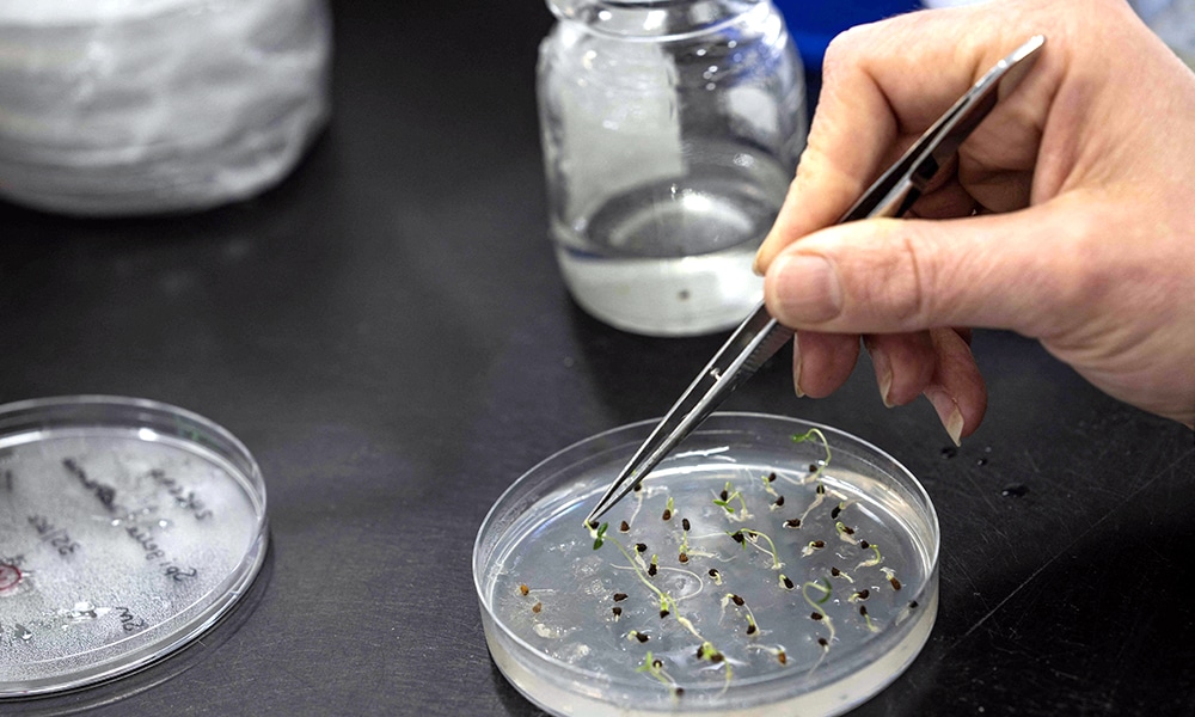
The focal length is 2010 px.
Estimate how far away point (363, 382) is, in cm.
50.1
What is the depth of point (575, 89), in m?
0.490
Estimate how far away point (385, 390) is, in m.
0.497
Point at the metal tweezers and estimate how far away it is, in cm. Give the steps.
Location: (765, 325)
Edge pixels: (586, 519), (1037, 35)
Size in pixels = √((1037 - 586)² + (519 - 35)²) = 662 px
True size ≈ 13.0 cm
Depth = focal length × true size / size in pixels = 2010 × 13.0 / 662 = 39.5 cm
